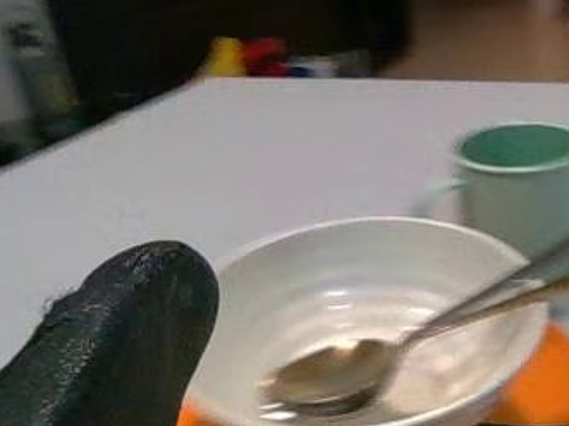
Estimate depth: the spot at pixel <423, 402>.
Depth: 29.6 cm.

I'd like to know the distance between the spot at pixel <562, 377> and the spot at pixel <298, 325>.
My estimate is 12.8 cm.

Give the depth of the metal spoon at <339, 373> relative to the camera.
It's about 30.6 cm away.

Depth to the spot at pixel <62, 365>, please.
Its depth is about 6.9 cm.

Distance of the spot at pixel <256, 335> from the lens?
33.7 cm or so.

